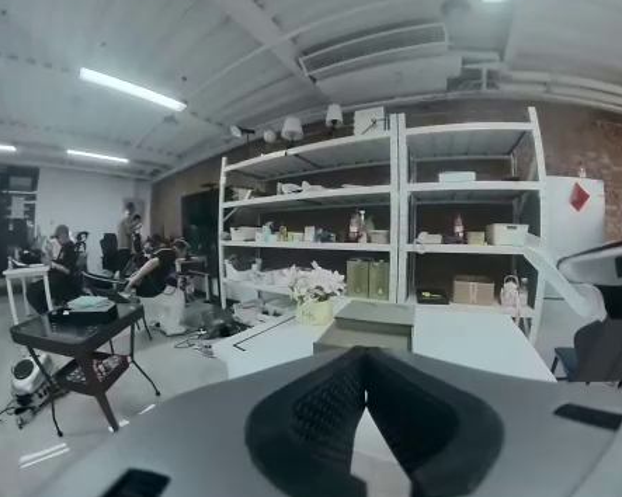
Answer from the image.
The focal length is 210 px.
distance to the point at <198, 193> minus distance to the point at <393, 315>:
2.35 meters
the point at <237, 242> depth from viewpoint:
2.24 meters
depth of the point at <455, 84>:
1.45 meters
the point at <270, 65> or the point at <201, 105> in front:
the point at <270, 65>
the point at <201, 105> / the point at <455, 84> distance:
3.22 meters
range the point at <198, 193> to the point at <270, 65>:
1.92 meters
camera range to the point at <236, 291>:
3.18 meters
